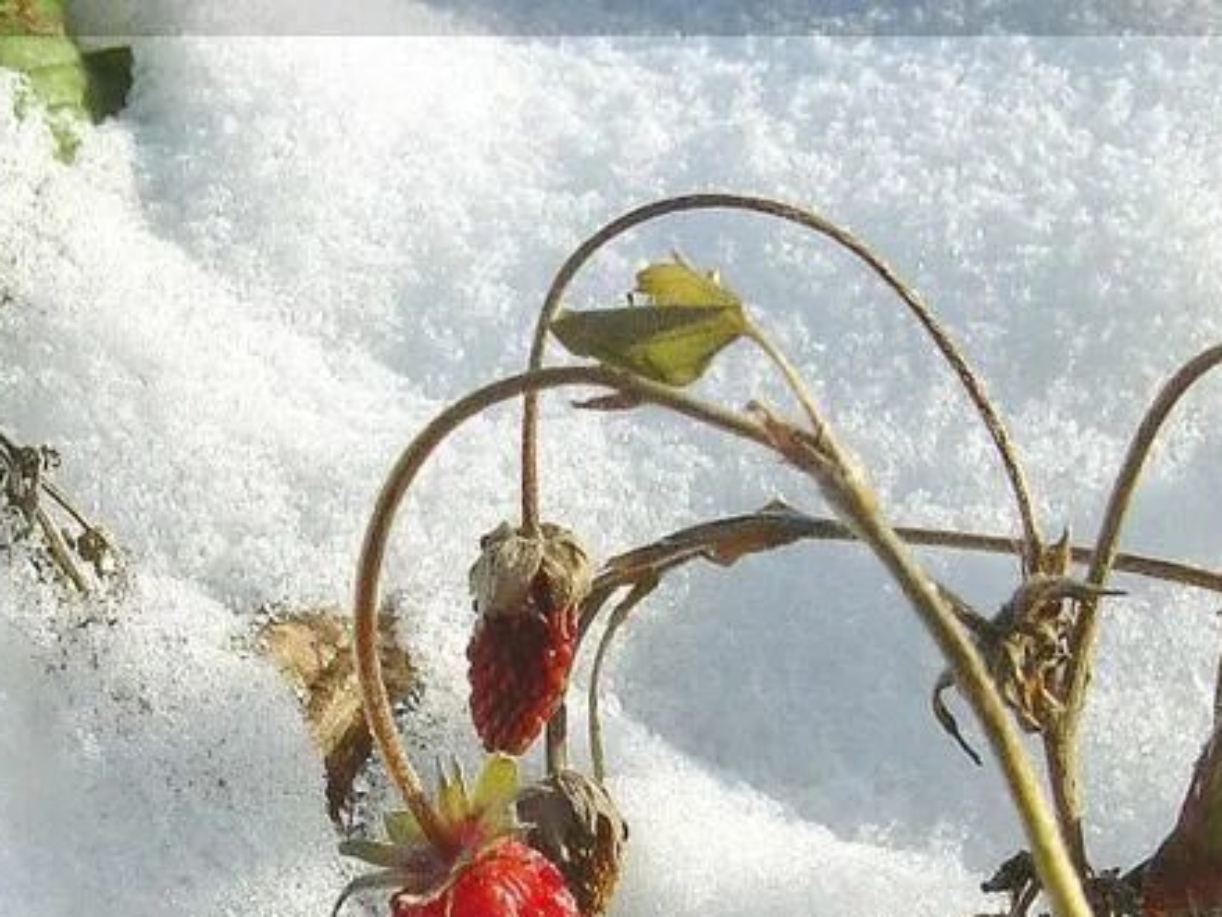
The plant stem seen at (973, 684) or the brown leaf seen at (334, 687): which one is nearer the camera? Format: JSON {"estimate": "plant stem"}
How far apart are the brown leaf seen at (334, 687) and the plant stem seen at (973, 684) in real space, point to point? Answer in cm. No need to be exact. Format: JSON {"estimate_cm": 8}
